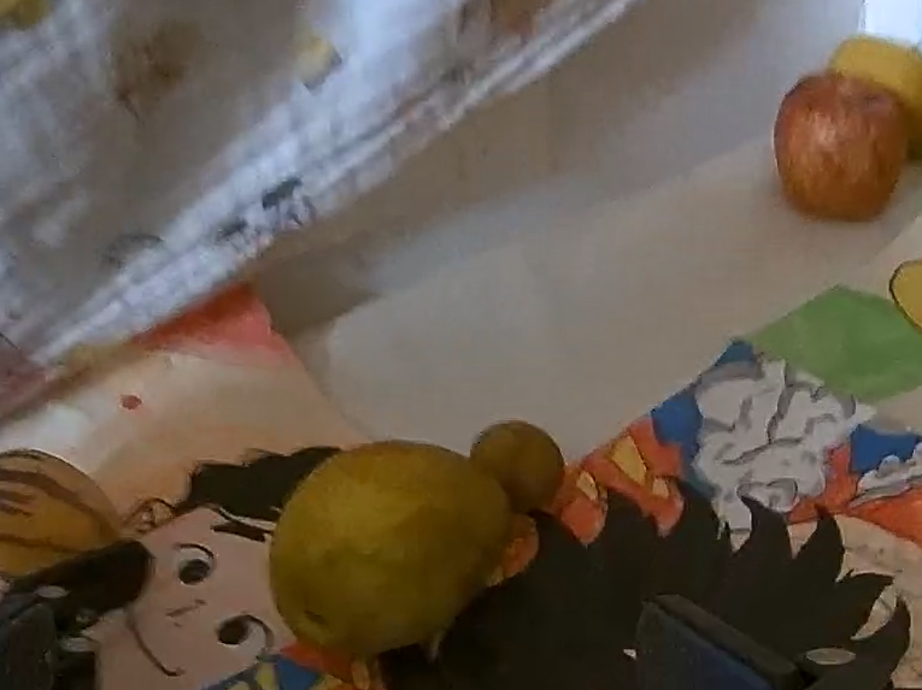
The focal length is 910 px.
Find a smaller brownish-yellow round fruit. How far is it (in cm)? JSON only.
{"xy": [512, 450], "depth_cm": 26.3}
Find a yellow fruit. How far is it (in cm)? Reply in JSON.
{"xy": [893, 65], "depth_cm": 35.4}
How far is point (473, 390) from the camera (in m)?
0.317
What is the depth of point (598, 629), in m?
0.235
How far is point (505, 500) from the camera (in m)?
0.245
